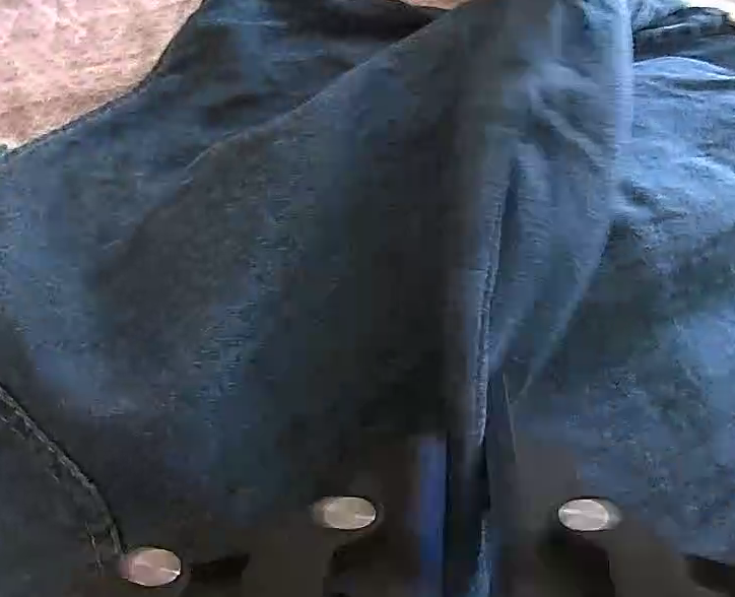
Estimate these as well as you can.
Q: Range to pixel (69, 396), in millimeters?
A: 109 millimeters
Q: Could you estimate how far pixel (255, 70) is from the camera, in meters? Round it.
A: 0.17 meters
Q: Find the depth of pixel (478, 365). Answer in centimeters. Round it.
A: 12 centimeters
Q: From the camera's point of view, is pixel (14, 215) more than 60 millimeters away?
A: Yes
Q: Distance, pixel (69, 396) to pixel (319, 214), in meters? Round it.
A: 0.06 meters
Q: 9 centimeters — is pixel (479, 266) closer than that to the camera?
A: No
